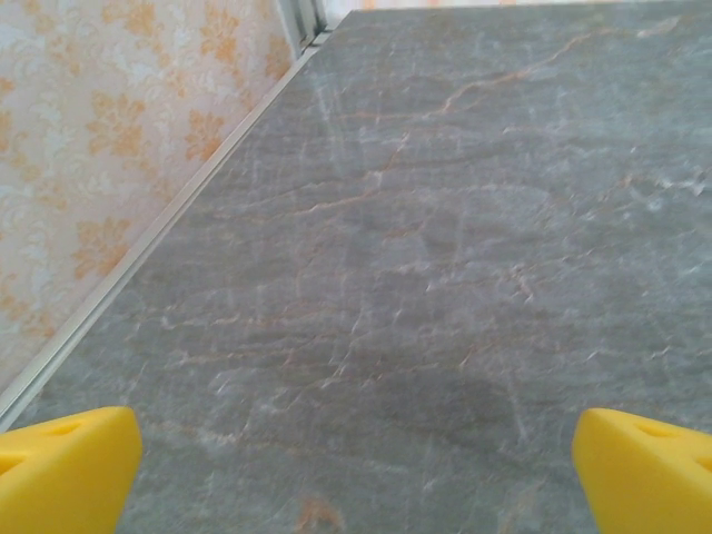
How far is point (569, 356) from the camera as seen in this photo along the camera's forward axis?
188 mm

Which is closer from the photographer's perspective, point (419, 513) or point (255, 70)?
point (419, 513)

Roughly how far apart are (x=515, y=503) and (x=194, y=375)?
0.156 meters

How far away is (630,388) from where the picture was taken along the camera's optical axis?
17.5 cm

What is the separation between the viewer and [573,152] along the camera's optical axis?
0.860ft

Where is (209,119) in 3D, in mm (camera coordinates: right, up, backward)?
(-133, 140, -411)

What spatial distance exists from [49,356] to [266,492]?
0.568 ft

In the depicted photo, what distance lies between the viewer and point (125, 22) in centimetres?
32.0

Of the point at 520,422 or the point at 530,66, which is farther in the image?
the point at 530,66

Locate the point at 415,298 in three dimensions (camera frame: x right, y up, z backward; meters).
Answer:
(0.033, -0.016, -0.222)

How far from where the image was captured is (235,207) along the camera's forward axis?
295 mm

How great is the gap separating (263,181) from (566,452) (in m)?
0.240

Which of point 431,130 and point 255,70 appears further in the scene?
point 255,70

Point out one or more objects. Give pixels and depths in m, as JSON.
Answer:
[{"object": "table", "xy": [445, 223], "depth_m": 0.249}]

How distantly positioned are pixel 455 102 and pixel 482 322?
184 mm

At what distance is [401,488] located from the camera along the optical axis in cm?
17.0

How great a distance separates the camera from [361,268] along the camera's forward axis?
0.241 m

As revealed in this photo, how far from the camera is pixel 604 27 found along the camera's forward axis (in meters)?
0.339
